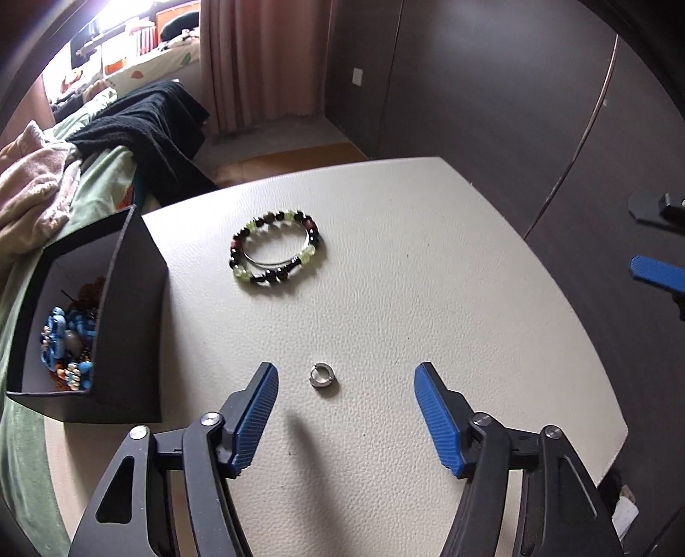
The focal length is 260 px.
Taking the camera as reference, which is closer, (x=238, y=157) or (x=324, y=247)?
(x=324, y=247)

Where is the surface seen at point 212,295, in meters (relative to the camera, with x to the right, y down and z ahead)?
(-0.083, -0.002, 0.151)

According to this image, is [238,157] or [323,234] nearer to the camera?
[323,234]

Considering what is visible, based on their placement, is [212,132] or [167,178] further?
[212,132]

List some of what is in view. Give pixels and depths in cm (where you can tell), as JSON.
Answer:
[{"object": "black blanket", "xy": [146, 128]}, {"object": "open black cardboard box", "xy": [128, 307], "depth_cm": 9.9}, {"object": "green sheet", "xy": [25, 428]}, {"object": "thin silver bangle", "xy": [274, 257]}, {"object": "little silver metal ring", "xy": [322, 376]}, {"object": "bumpy leather look", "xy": [428, 300], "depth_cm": 16.0}]

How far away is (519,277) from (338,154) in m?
1.126

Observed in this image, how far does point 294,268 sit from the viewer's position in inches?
6.57

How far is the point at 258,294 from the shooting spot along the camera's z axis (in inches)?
6.10

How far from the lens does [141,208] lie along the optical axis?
1.433ft

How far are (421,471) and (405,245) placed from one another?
0.482 ft

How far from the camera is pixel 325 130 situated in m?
1.227

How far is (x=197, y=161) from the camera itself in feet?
3.358

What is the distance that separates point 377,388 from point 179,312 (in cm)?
12.7

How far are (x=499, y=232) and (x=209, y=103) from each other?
144.8 centimetres

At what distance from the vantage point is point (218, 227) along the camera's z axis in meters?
0.183

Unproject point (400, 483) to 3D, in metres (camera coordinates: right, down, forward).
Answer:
(0.027, 0.090, 0.102)

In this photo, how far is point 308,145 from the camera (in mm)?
1119

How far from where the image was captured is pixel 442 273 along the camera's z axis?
173 millimetres
